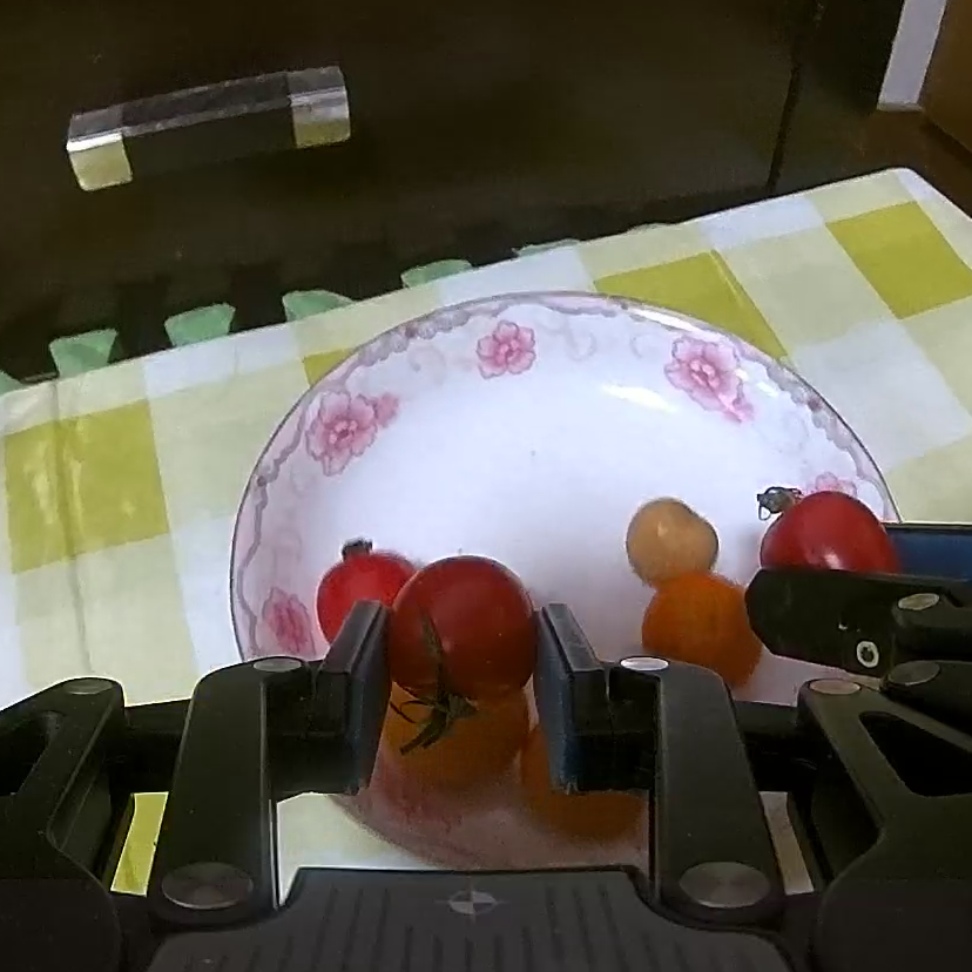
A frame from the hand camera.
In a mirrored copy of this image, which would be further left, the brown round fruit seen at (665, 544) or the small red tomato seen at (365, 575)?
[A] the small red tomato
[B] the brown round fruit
[B]
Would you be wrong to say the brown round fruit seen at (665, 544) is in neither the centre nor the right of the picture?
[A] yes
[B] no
[A]
